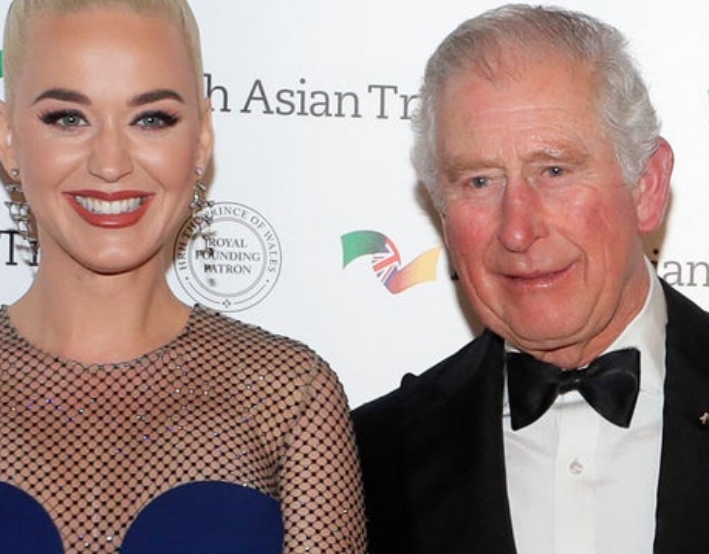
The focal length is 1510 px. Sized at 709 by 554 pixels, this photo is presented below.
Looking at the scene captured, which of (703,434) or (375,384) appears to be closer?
(703,434)

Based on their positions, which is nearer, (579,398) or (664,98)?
(579,398)

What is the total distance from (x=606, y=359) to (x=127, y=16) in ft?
3.21

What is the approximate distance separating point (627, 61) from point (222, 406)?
0.91 metres

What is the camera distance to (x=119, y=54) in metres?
2.43

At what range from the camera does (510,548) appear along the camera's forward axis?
96.2 inches

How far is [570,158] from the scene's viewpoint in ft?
8.14

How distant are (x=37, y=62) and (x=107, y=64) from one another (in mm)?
119

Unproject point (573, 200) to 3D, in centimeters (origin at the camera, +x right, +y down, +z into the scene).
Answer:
(36, -13, 249)

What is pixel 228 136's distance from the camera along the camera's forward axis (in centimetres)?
329

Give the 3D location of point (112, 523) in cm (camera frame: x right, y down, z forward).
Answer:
(-38, 38, 234)

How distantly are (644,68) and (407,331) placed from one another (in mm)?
793

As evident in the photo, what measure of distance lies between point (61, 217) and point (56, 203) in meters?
0.02

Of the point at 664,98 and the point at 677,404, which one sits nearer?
the point at 677,404

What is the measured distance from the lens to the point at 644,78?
11.1 ft

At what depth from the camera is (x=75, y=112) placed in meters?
2.43

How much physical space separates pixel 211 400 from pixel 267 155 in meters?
0.98

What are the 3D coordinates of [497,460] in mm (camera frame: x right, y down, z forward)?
(241, 309, 2539)

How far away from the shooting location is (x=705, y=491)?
241cm

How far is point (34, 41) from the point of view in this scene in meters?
2.46

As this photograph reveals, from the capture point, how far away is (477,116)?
2520mm
